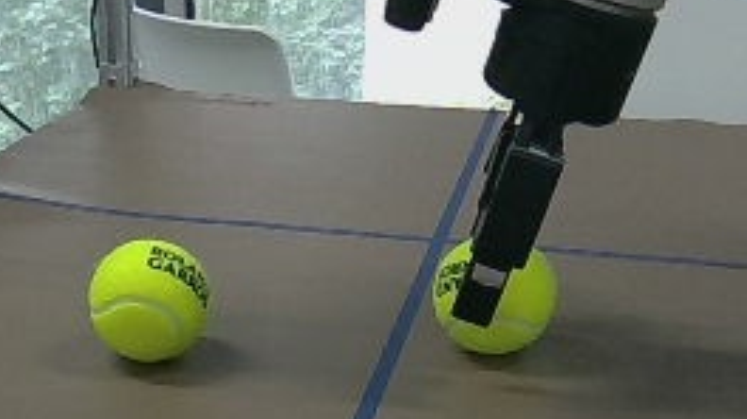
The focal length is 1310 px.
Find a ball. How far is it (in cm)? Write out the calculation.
Position in the image: (148, 290)
Edges: (148, 239), (148, 360)
Apparent size = 360 − 239 = 121 px
Physical size ≈ 6.7 cm
Depth = focal length × physical size ÷ apparent size = 1310 × 6.7 ÷ 121 = 72.5 cm
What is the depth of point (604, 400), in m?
0.697
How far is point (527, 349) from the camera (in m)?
0.757
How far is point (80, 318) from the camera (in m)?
0.799
